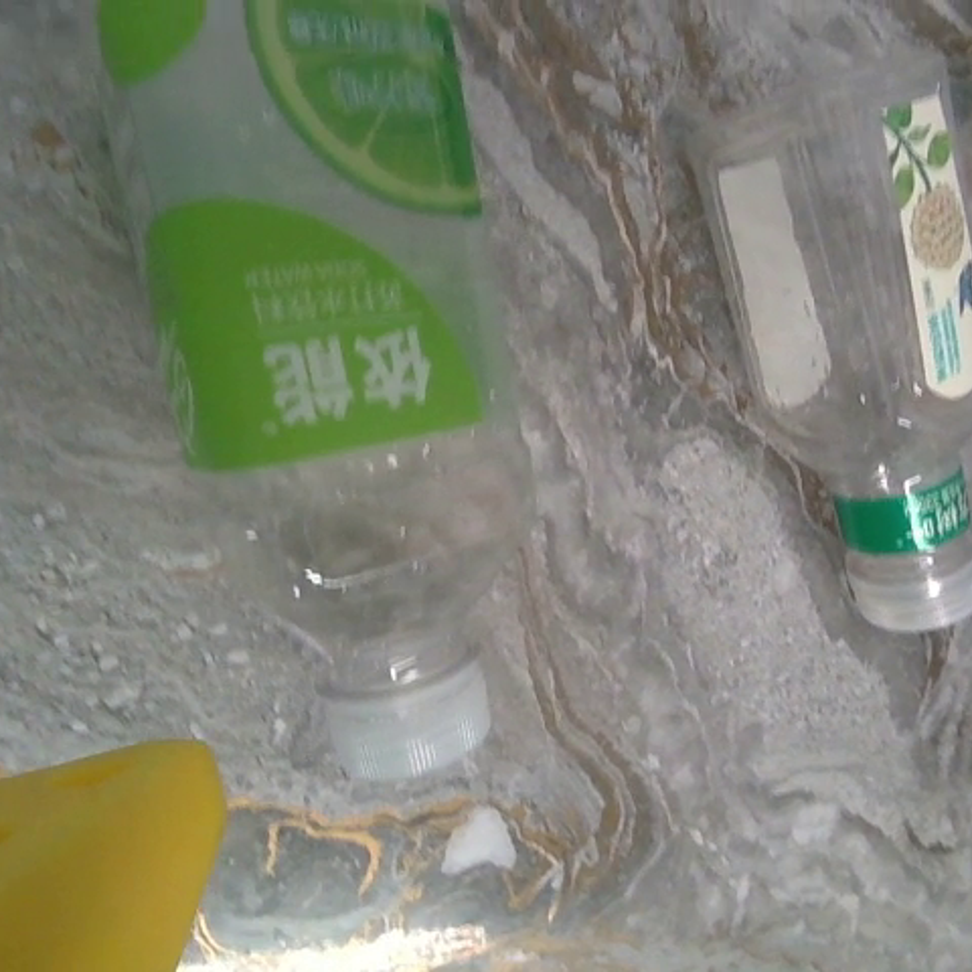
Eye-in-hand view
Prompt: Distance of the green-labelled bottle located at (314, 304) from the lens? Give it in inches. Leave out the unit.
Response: 4.9

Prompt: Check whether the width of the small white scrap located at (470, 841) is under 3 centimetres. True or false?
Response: true

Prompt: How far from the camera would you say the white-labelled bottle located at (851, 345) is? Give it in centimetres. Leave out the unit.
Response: 20.8

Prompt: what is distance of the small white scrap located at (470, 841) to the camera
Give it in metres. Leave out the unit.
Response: 0.207

